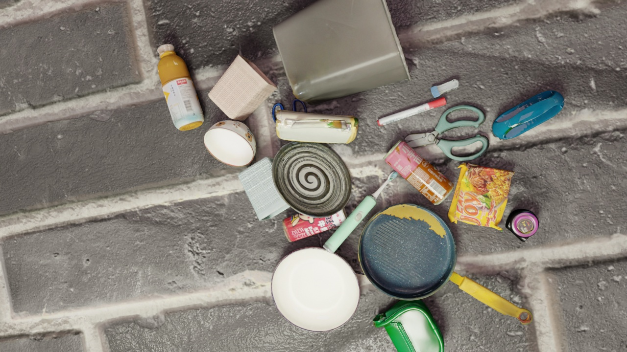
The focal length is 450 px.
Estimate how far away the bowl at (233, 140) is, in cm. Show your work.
Edge pixels: (204, 143), (256, 143)
Physical span ~ 11.3 cm
Apparent span = 256 - 204 = 52 px
Distance from the camera = focal length * physical span / apparent span = 450 * 11.3 / 52 = 97.8 cm
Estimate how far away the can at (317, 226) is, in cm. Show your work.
Edge pixels: (284, 231), (344, 212)
Physical span ~ 13.6 cm
Apparent span = sqrt((344 - 284)**2 + (231 - 212)**2) = 63 px
Distance from the camera = focal length * physical span / apparent span = 450 * 13.6 / 63 = 97.1 cm
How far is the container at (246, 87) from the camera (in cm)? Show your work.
Edge pixels: (259, 69), (220, 109)
Physical span ~ 12.1 cm
Apparent span = sqrt((259 - 220)**2 + (109 - 69)**2) = 56 px
Distance from the camera = focal length * physical span / apparent span = 450 * 12.1 / 56 = 97.2 cm
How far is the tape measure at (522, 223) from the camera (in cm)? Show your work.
Edge pixels: (511, 212), (534, 233)
Physical span ~ 6.3 cm
Apparent span = sqrt((534 - 511)**2 + (233 - 212)**2) = 31 px
Distance from the camera = focal length * physical span / apparent span = 450 * 6.3 / 31 = 91.5 cm
